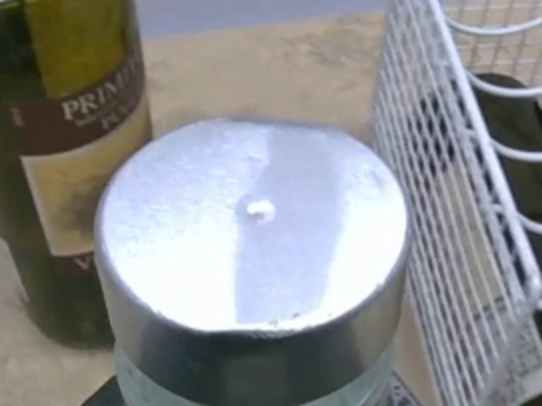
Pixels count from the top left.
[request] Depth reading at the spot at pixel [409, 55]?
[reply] 40.5 centimeters
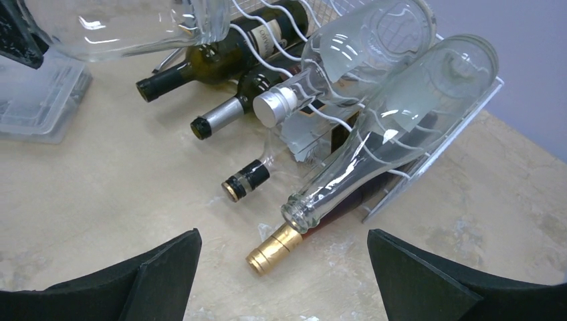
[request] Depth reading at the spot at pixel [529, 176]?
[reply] 48.9 centimeters
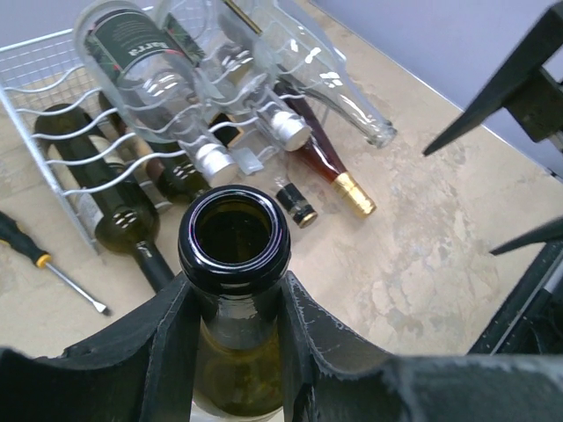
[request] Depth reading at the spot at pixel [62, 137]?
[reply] 39.7 centimeters
